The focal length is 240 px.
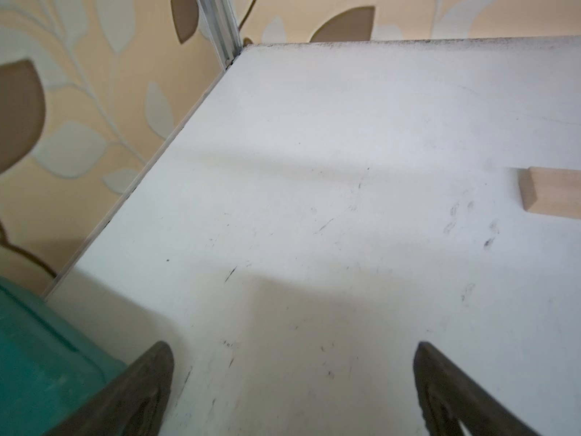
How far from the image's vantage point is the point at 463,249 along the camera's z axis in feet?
0.532

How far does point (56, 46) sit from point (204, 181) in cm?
18.3

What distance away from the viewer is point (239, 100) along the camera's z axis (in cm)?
31.1

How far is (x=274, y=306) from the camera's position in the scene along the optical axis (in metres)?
0.165

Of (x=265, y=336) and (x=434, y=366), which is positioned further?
(x=265, y=336)

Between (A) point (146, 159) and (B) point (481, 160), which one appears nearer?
(B) point (481, 160)

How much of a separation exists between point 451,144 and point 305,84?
182 millimetres

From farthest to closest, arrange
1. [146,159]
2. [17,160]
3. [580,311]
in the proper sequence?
[146,159] → [17,160] → [580,311]

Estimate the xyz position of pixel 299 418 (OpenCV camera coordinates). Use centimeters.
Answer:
(0.5, 10.1, 13.1)

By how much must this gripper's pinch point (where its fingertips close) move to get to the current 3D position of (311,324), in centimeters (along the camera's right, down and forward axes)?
(1.2, 1.3, 6.0)

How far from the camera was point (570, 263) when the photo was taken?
0.479ft

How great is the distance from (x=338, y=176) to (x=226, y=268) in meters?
0.120

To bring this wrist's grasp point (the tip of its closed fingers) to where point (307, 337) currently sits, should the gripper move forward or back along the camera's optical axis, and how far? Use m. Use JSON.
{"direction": "forward", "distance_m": 0.056}

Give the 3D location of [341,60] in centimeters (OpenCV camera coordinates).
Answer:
(6.8, -19.5, 32.0)

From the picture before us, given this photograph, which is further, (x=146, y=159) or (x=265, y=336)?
(x=146, y=159)

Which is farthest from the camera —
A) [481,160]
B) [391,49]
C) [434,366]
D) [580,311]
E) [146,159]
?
[146,159]

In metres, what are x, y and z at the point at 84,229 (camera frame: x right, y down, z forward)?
(-0.239, 0.012, 0.286)

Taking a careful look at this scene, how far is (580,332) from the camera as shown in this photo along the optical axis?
128mm

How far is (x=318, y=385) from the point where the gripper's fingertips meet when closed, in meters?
0.059

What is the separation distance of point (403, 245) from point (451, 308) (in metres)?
0.045

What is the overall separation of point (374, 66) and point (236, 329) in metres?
0.313

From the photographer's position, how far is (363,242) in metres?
0.178

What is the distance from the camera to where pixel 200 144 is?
0.911 ft

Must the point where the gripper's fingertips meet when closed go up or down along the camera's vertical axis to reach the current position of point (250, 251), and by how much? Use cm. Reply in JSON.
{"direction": "up", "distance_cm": 2.6}

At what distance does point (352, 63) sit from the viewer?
1.020 ft

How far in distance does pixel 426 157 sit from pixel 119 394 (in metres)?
0.237

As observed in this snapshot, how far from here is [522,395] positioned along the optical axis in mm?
119
